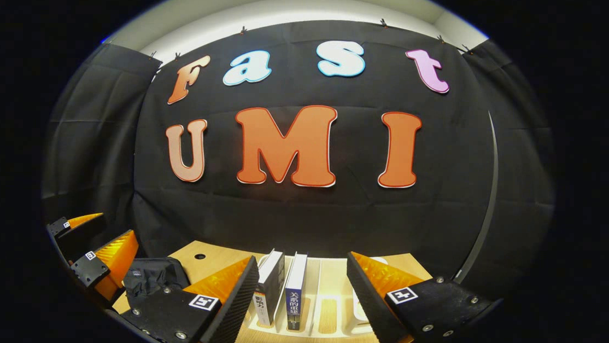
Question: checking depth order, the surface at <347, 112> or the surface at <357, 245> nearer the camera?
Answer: The surface at <347, 112>.

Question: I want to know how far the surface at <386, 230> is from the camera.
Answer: 61.0 cm.

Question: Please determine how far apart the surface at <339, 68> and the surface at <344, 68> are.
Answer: 1.6 cm.

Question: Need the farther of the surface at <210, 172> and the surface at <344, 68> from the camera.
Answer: The surface at <210, 172>.

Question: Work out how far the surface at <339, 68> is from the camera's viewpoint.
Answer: 52.6 cm.

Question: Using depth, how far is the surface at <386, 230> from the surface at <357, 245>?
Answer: 13.7 cm.

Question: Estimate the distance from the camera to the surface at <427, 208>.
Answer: 56.5 cm.

